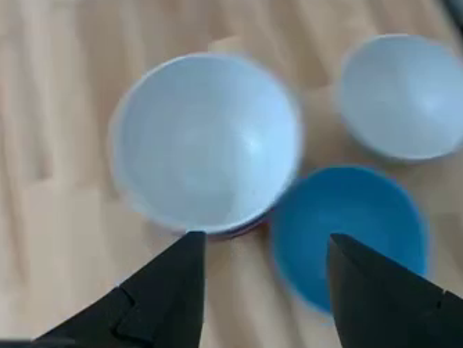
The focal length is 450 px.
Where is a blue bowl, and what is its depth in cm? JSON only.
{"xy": [348, 201], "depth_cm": 48.6}
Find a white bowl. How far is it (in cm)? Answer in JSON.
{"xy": [207, 133], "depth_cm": 41.1}
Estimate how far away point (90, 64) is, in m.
0.576
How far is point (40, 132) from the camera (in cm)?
54.3
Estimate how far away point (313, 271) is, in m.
0.473
